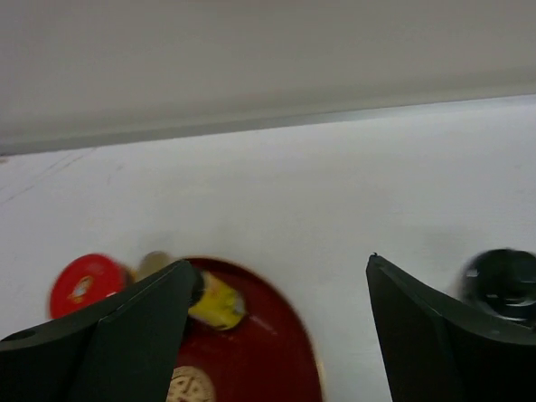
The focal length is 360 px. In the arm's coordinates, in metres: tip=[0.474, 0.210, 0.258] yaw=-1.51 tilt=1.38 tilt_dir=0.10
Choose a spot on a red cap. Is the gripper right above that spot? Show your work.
Red cap: at (93, 276)
Going straight down, the gripper lands at: (340, 352)
Offset right in the image ~ -0.178 m
Offset up in the image ~ 0.044 m
Image right, in the arm's axes = (cos(yaw), sin(yaw)) = (cos(-1.51), sin(-1.51)) = (0.061, -0.998)
Image up, in the arm's axes = (-sin(yaw), cos(yaw)) = (0.998, 0.061)
Move = offset right * image right + offset up * image up = -0.178 * (0.061, -0.998) + 0.044 * (0.998, 0.061) = (0.033, 0.180) m
New position = tip + move = (0.474, 0.210) + (0.033, 0.180) = (0.507, 0.390) m
Length of the move = sqrt(0.033**2 + 0.180**2) = 0.183 m
Lined up (within 0.02 m)? 0.183 >= 0.02, so no
